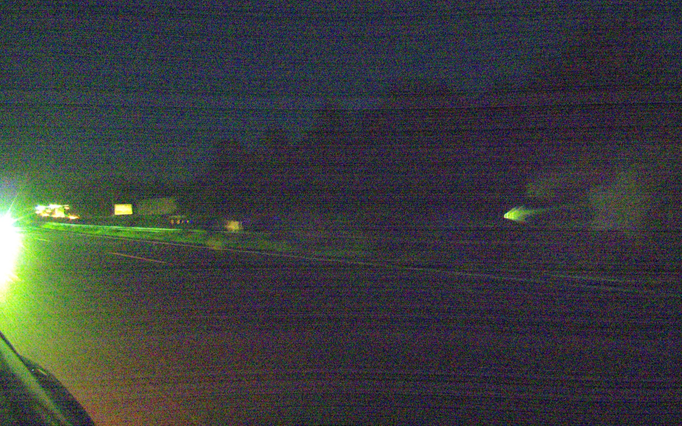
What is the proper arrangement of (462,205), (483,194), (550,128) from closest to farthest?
(550,128), (483,194), (462,205)

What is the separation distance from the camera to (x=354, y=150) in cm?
5066

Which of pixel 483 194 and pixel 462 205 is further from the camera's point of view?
pixel 462 205

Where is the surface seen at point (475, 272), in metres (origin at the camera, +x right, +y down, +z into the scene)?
(3.53, 1.50, 8.98)

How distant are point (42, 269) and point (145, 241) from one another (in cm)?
1313

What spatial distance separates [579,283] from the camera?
7494mm

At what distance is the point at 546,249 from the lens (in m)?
9.82

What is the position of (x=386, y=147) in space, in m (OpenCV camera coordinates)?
(5.60, -6.91, 39.07)

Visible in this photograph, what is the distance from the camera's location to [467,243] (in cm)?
1131

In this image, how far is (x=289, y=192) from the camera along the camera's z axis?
50.5 metres

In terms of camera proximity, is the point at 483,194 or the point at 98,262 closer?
the point at 98,262

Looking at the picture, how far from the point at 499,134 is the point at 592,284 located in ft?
97.1

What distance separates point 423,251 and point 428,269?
2.19m

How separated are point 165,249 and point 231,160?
55521 millimetres

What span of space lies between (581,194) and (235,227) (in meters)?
26.3

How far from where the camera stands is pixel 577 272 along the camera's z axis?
8.59 m

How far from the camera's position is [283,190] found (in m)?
52.2

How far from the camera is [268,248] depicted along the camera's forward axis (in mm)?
16713

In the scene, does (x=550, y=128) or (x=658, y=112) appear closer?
(x=658, y=112)

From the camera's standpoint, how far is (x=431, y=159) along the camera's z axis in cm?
3550

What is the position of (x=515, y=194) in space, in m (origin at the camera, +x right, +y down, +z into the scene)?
(16.15, -1.55, 31.91)

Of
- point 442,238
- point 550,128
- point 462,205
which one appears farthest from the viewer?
point 462,205

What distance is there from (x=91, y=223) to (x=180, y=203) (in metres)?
36.2
